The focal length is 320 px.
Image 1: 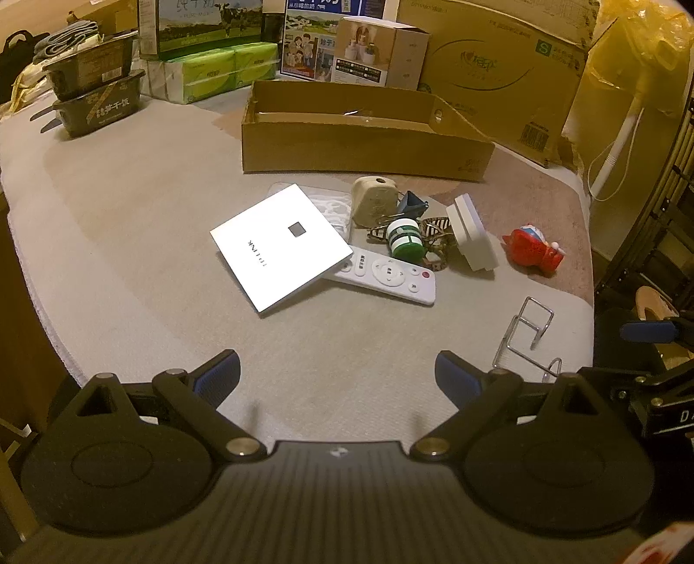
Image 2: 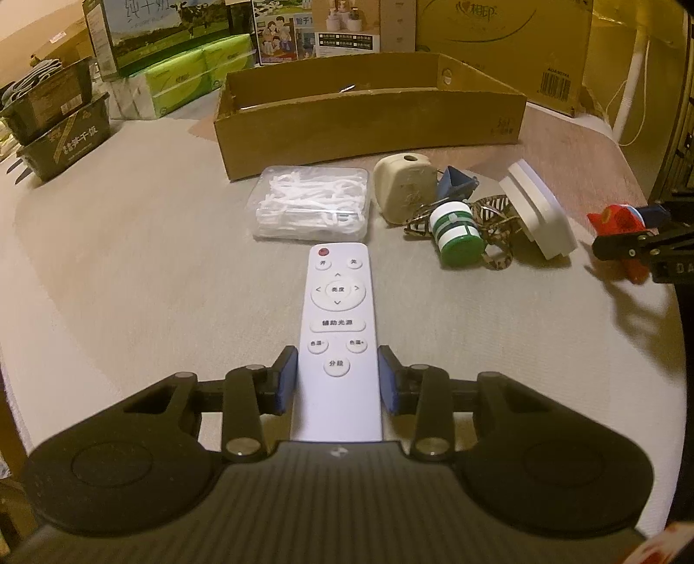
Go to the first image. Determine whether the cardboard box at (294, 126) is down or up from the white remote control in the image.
up

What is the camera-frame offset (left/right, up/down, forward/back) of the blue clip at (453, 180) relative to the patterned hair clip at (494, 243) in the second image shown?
1.1 in left, then 1.8 in up, then 0.2 in forward

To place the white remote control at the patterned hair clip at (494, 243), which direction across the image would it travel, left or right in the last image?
right

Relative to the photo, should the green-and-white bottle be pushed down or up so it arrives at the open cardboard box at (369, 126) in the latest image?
up

